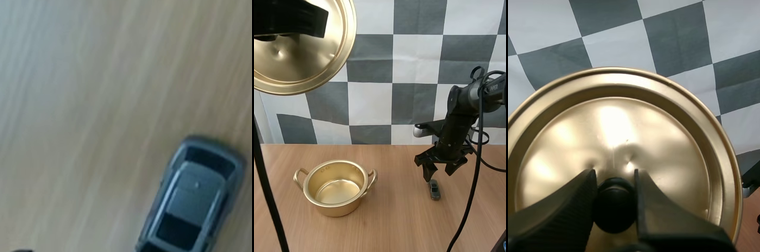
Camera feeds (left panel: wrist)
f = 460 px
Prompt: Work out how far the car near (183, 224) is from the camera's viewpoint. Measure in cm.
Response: 15.5 cm

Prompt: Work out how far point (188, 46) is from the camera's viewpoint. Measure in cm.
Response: 16.2 cm

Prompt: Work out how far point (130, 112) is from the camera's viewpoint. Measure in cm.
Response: 17.1 cm

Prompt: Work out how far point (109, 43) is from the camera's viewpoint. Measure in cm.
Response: 16.9 cm

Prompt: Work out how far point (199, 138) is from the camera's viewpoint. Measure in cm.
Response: 16.3 cm

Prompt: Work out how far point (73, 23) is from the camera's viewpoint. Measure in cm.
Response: 17.1 cm

